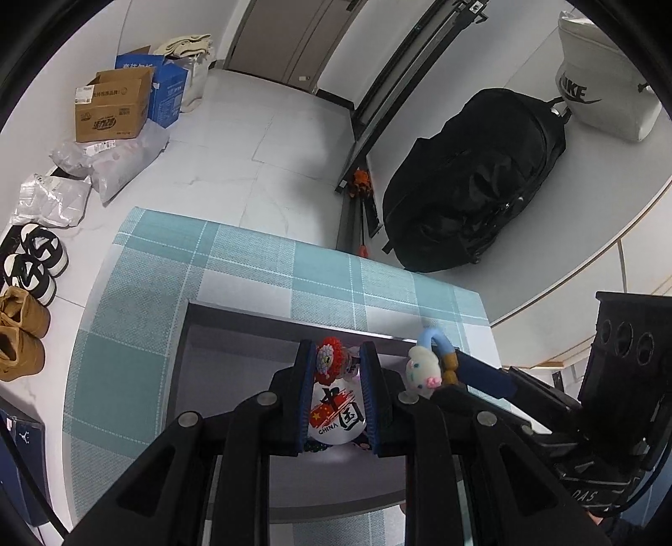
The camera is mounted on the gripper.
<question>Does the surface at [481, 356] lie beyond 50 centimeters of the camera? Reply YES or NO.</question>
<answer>NO</answer>
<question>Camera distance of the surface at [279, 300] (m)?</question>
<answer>Roughly 0.199 meters from the viewpoint.</answer>
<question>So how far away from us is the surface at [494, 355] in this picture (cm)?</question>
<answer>The depth is 28.8 centimeters.</answer>
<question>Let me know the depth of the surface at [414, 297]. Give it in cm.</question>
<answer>Looks like 27.5 centimeters.</answer>
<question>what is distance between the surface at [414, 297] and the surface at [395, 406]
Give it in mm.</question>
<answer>Straight line: 213 millimeters.</answer>
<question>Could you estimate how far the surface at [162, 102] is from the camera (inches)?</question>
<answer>25.7 inches.</answer>
